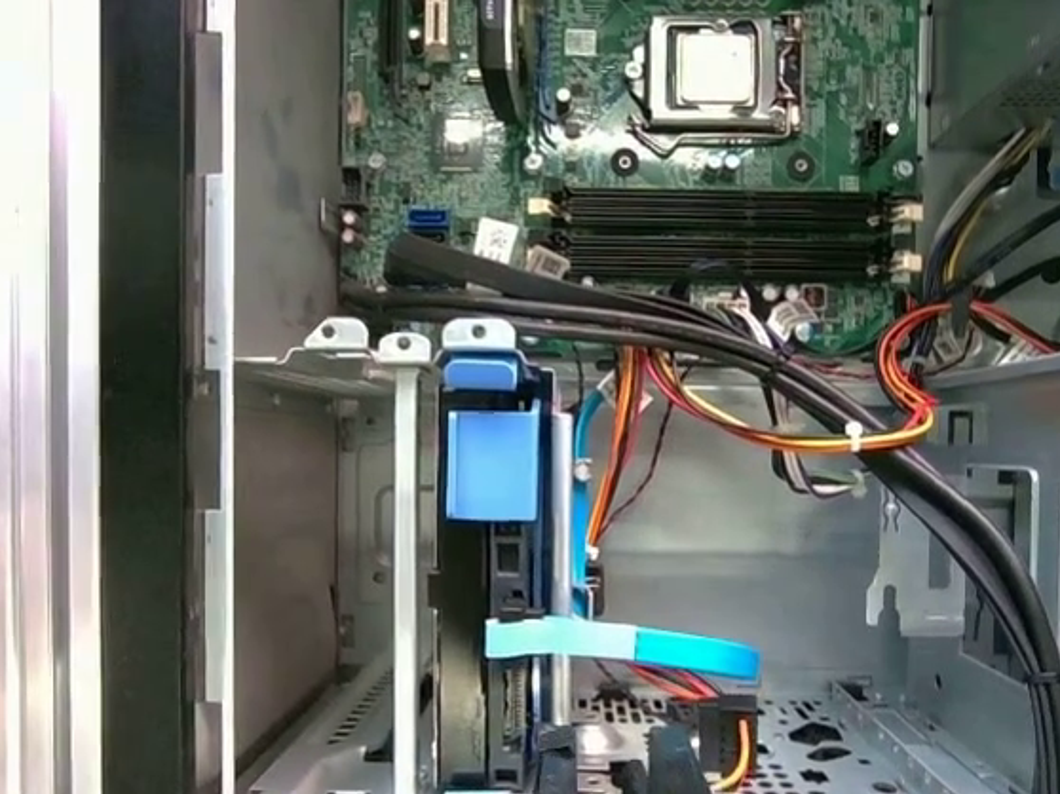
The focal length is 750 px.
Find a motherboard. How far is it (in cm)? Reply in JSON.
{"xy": [635, 143], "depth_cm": 31.8}
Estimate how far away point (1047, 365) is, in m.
0.220
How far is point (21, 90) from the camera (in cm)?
33.1
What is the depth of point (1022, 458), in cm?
24.3
